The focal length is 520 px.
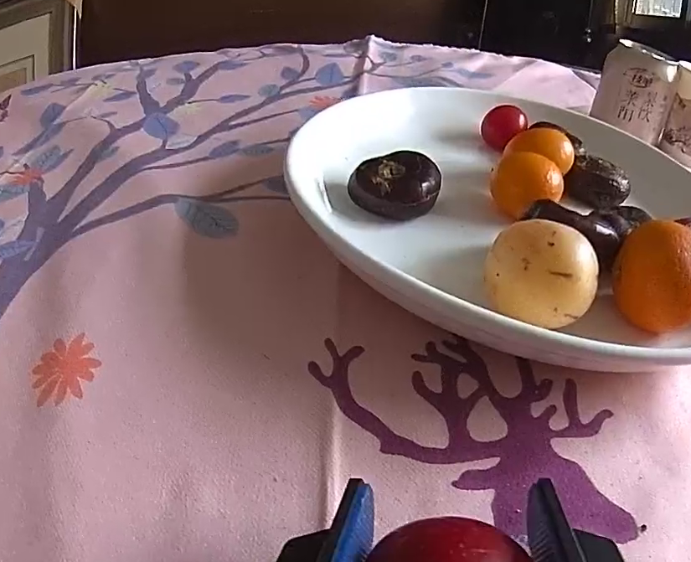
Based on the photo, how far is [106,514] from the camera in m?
0.136

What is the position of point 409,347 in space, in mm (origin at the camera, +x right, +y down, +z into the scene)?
(24, 25, 193)

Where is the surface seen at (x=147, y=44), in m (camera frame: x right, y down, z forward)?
(-0.445, -0.519, 0.983)

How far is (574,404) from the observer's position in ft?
0.570

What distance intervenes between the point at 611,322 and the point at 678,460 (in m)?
0.066

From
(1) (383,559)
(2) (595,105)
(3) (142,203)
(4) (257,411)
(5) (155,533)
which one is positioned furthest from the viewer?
(2) (595,105)

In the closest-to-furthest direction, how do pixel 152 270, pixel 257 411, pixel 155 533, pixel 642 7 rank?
pixel 155 533, pixel 257 411, pixel 152 270, pixel 642 7

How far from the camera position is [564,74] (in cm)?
53.2

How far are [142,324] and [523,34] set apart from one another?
1.084 meters

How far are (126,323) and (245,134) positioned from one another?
190mm

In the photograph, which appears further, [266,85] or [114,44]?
[114,44]

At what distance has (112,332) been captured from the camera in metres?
0.195

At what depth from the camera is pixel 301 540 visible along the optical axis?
94mm

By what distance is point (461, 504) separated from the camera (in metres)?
0.142

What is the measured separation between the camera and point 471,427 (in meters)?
0.165

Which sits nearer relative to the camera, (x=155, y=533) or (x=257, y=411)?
(x=155, y=533)

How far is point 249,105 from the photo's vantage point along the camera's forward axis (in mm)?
388

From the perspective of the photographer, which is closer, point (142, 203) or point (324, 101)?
point (142, 203)

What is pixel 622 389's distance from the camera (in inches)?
7.05

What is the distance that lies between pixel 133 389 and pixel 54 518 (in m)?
0.055

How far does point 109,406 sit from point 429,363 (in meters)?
0.119

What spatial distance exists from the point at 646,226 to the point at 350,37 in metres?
1.009

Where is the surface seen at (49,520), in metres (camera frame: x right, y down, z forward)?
(-0.099, 0.069, 0.132)
